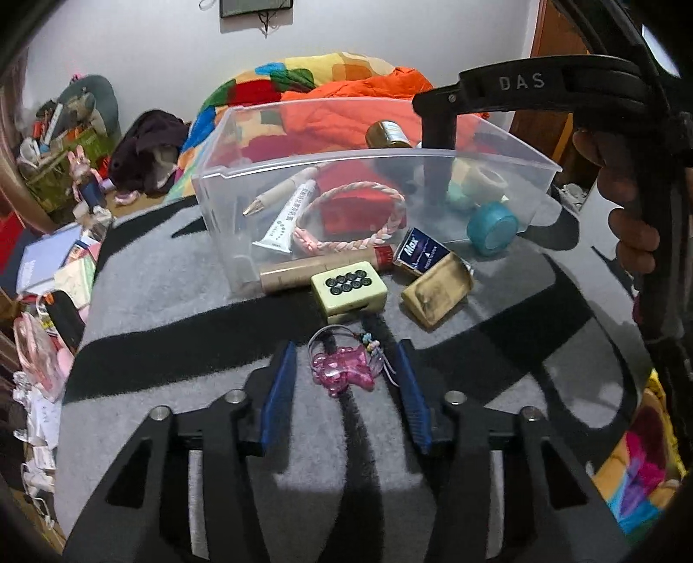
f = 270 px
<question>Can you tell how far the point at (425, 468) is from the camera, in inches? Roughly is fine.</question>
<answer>Around 3 inches.</answer>
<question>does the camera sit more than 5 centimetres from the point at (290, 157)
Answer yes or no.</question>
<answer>Yes</answer>
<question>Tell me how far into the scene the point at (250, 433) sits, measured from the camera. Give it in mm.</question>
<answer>It's 65 millimetres away.</answer>
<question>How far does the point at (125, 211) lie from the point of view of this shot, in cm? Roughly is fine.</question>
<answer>62 centimetres from the camera.</answer>
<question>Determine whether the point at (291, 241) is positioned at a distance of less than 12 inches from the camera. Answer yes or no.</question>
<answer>Yes</answer>
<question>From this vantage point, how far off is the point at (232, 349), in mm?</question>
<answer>Somewhere near 123 millimetres.</answer>
